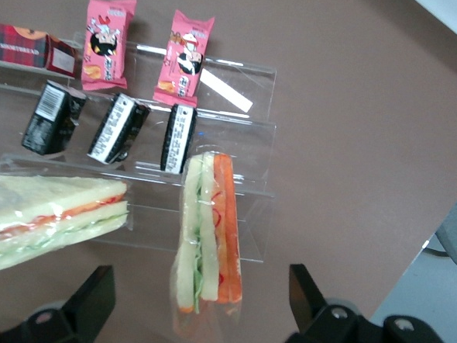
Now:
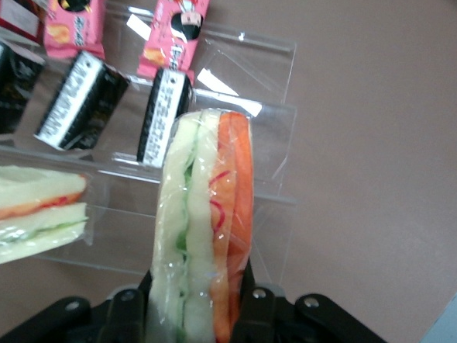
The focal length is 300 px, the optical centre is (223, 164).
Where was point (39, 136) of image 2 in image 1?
[91, 155]
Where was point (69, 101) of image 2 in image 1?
[111, 129]
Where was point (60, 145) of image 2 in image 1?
[106, 160]
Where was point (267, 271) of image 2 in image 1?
[259, 250]
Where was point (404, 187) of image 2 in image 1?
[367, 180]
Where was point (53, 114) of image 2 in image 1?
[100, 139]
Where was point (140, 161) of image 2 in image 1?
[163, 170]
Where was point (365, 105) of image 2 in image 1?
[334, 115]
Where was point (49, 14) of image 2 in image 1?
[85, 58]
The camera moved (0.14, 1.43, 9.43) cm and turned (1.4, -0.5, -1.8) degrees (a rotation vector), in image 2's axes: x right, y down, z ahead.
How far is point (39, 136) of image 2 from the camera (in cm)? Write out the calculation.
In image 1: (91, 155)
Lens distortion: small
Without the rotation = (91, 155) rotated by (-1.4, 0.5, 1.8) degrees = (94, 158)
Shift in x = 94 - 39 = 55 px
Pixels from centre = 94 - 223 = -129 px
Depth = (focal length * move right - pixels from centre * move ahead) / shift = (300 * 0.14 - (-129) * 9.43) / 55 = (42 - (-1216.47)) / 55 = 1258.47 / 55 = 22.9 cm
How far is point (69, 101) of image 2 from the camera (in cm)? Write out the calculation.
In image 1: (111, 129)
Lens distortion: small
Without the rotation = (111, 129) rotated by (-1.4, 0.5, 1.8) degrees = (115, 133)
Shift in x = 115 - 69 = 46 px
Pixels from centre = 115 - 223 = -108 px
Depth = (focal length * move right - pixels from centre * move ahead) / shift = (300 * 0.14 - (-108) * 9.43) / 46 = (42 - (-1018.44)) / 46 = 1060.44 / 46 = 23.1 cm
